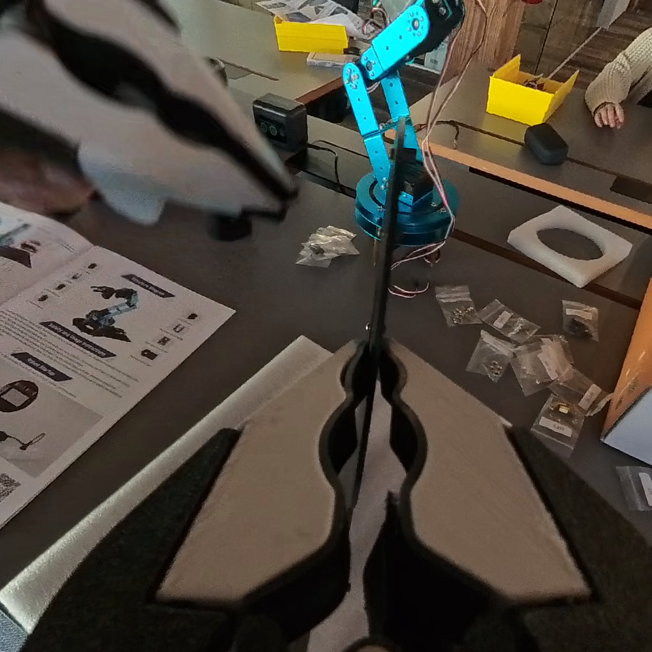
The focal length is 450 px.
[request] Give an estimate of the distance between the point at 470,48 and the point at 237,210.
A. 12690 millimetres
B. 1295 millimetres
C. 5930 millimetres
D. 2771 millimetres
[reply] D. 2771 millimetres
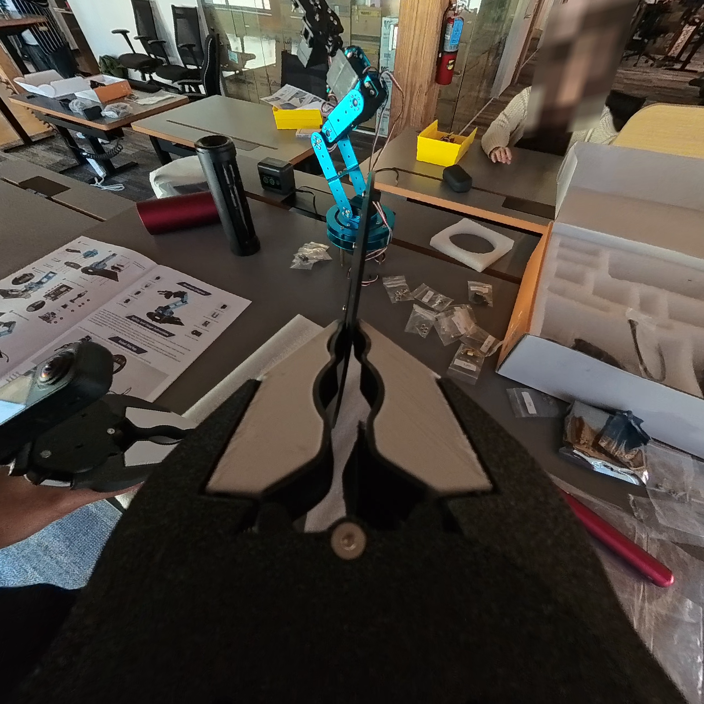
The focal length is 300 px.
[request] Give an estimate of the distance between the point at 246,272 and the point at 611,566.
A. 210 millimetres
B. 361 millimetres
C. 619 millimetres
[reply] C. 619 millimetres
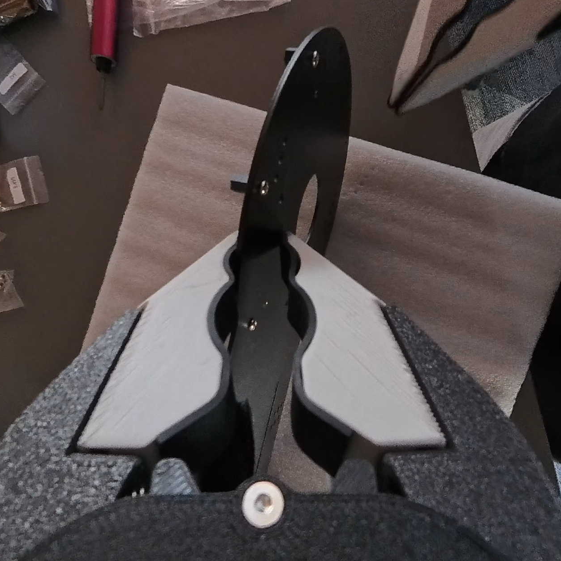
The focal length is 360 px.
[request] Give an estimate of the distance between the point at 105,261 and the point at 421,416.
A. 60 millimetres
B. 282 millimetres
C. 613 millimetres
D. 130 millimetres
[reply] B. 282 millimetres
